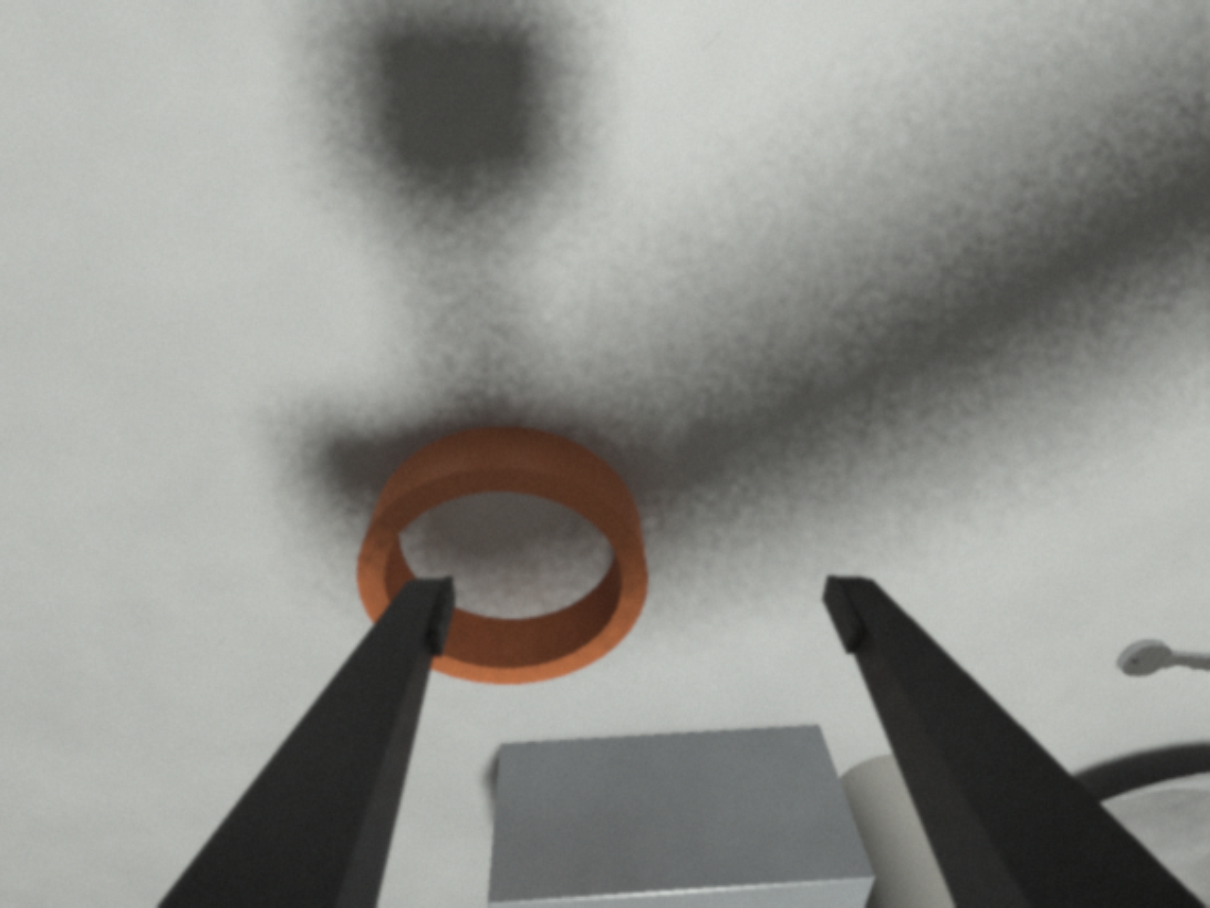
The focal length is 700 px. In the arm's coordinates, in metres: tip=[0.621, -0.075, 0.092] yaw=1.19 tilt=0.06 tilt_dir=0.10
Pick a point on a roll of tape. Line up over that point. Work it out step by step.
Roll of tape: pixel (532, 473)
Going straight down, the gripper lands at: (608, 357)
Offset right in the picture ≈ -0.023 m
Offset up in the picture ≈ -0.025 m
Picture right, in the arm's axes = (cos(yaw), sin(yaw)) = (cos(1.19), sin(1.19)) = (0.372, 0.928)
Picture up, in the arm's axes = (-sin(yaw), cos(yaw)) = (-0.928, 0.372)
Move = offset right × picture right + offset up × picture up = -0.023 × (0.372, 0.928) + (-0.025) × (-0.928, 0.372) = (0.015, -0.031) m
Target = tip + move = (0.621, -0.075) + (0.015, -0.031) = (0.636, -0.106) m
Length of the move = √(0.015² + (-0.031)²) = 0.034 m
Lined up before the move (within 0.02 m)? 0.034 ≥ 0.02, so no
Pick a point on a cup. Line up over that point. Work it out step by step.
Cup: pixel (893, 838)
Going straight down, the gripper lands at: (608, 357)
Offset right in the picture ≈ 0.121 m
Offset up in the picture ≈ -0.203 m
Picture right, in the arm's axes = (cos(yaw), sin(yaw)) = (cos(1.19), sin(1.19)) = (0.372, 0.928)
Picture up, in the arm's axes = (-sin(yaw), cos(yaw)) = (-0.928, 0.372)
Move = offset right × picture right + offset up × picture up = 0.121 × (0.372, 0.928) + (-0.203) × (-0.928, 0.372) = (0.233, 0.037) m
Target = tip + move = (0.621, -0.075) + (0.233, 0.037) = (0.854, -0.038) m
Length of the move = √(0.233² + 0.037²) = 0.236 m
Lined up before the move (within 0.02 m)? 0.236 ≥ 0.02, so no
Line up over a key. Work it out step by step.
Key: pixel (1158, 659)
Going straight down, the gripper lands at: (608, 357)
Offset right in the picture ≈ 0.233 m
Offset up in the picture ≈ -0.138 m
Picture right, in the arm's axes = (cos(yaw), sin(yaw)) = (cos(1.19), sin(1.19)) = (0.372, 0.928)
Picture up, in the arm's axes = (-sin(yaw), cos(yaw)) = (-0.928, 0.372)
Move = offset right × picture right + offset up × picture up = 0.233 × (0.372, 0.928) + (-0.138) × (-0.928, 0.372) = (0.215, 0.165) m
Target = tip + move = (0.621, -0.075) + (0.215, 0.165) = (0.836, 0.090) m
Length of the move = √(0.215² + 0.165²) = 0.271 m
Lined up before the move (within 0.02 m)? 0.271 ≥ 0.02, so no
